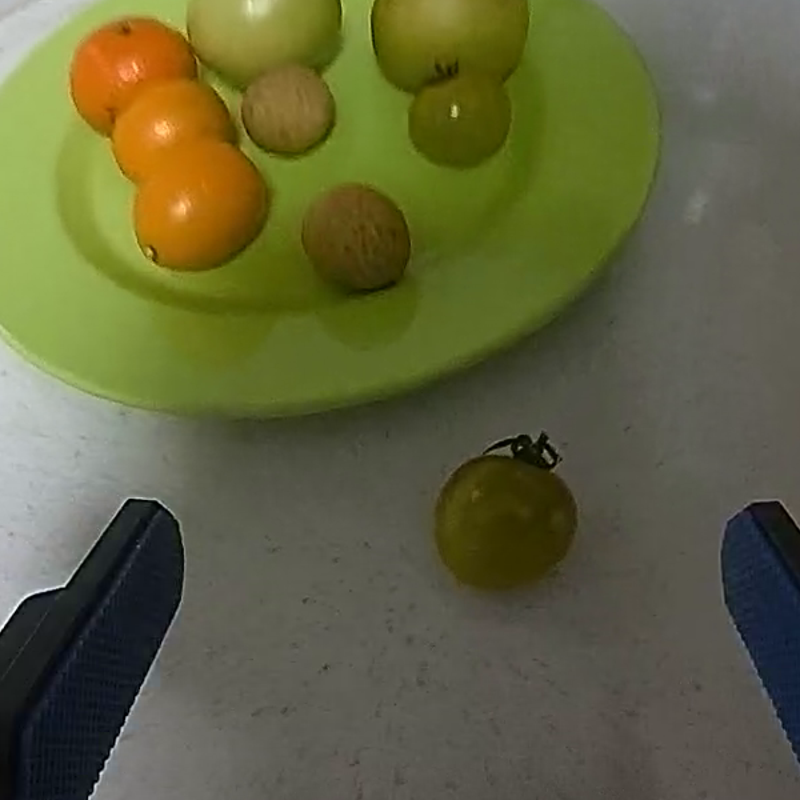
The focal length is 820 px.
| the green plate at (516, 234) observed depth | 215 millimetres |
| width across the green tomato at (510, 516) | 28 millimetres |
